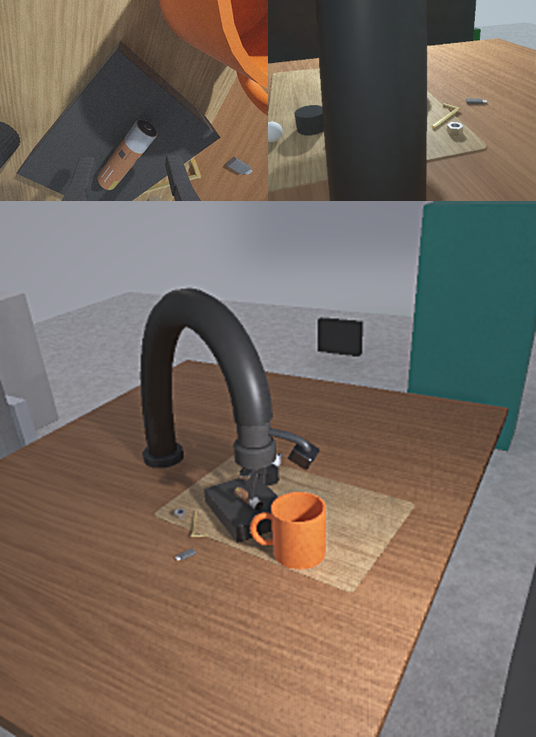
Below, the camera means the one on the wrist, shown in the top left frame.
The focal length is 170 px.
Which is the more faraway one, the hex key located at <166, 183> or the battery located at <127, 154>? hex key
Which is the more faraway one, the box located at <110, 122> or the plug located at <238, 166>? plug
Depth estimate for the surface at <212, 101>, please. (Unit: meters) 0.16
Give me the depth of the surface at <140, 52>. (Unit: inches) 6
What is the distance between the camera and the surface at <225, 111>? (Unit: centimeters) 17
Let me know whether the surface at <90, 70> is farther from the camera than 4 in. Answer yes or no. Yes
